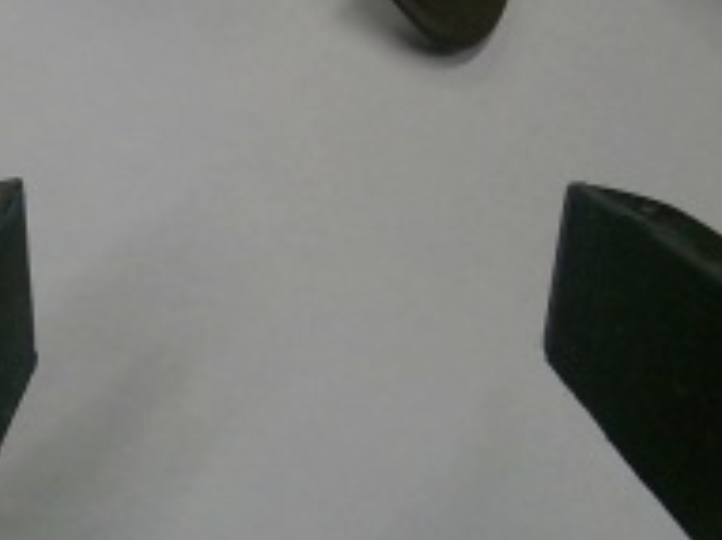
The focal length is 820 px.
(1) Find the distance between the point at (648, 69) and the camera. A rough figure will do. Answer in a sentence.
Solution: The camera sees the point at (648, 69) at a depth of 32 centimetres.
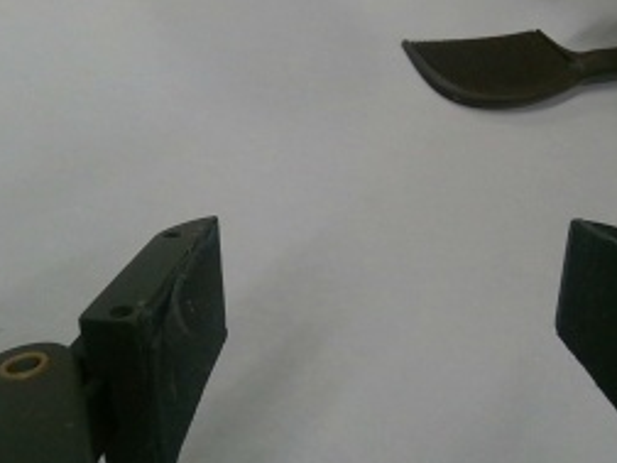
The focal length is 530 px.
(2) Find the distance between the point at (197, 211) and the camera. A rough figure will do. Answer in a sentence.
Solution: The camera sees the point at (197, 211) at a depth of 18 centimetres.
